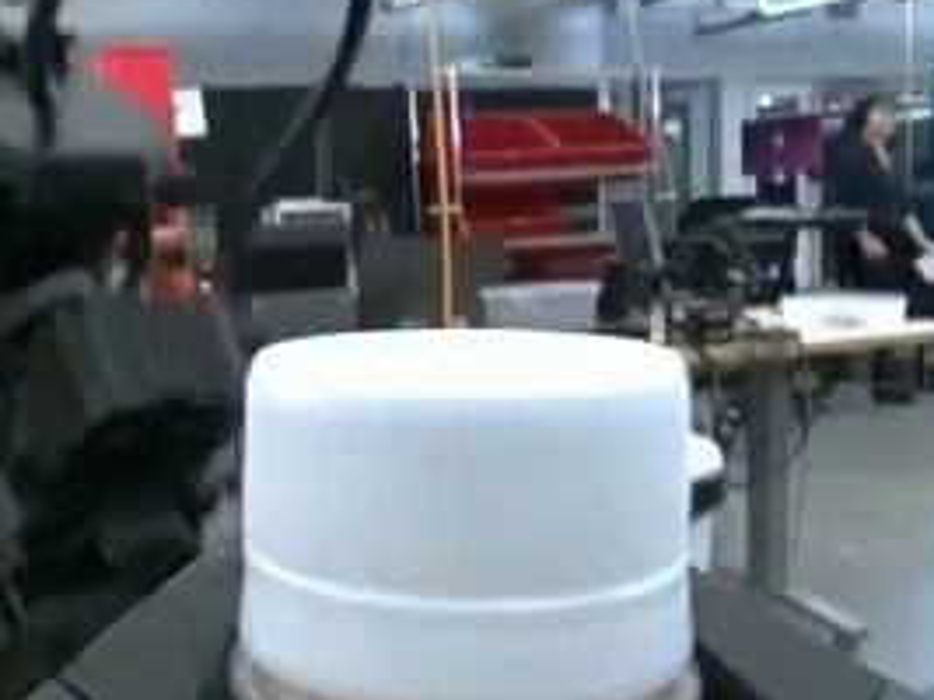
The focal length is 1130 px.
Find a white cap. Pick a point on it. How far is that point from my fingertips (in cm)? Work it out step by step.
Where the fingertips would meet: pixel (424, 582), depth: about 10.9 cm
White cap: pixel (467, 456), depth: about 7.1 cm
Forward = object depth - fingertip depth = 7.1 - 10.9 = -3.8 cm
Right of the fingertips: about -0.1 cm
Down from the fingertips: about -1.4 cm
Total distance = sqrt(forward^2 + right^2 + down^2) = sqrt((-3.8)^2 + (-0.1)^2 + (-1.4)^2) = 4.1 cm
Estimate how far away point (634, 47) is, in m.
4.863
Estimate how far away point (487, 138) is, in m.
3.425
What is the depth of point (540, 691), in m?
0.071
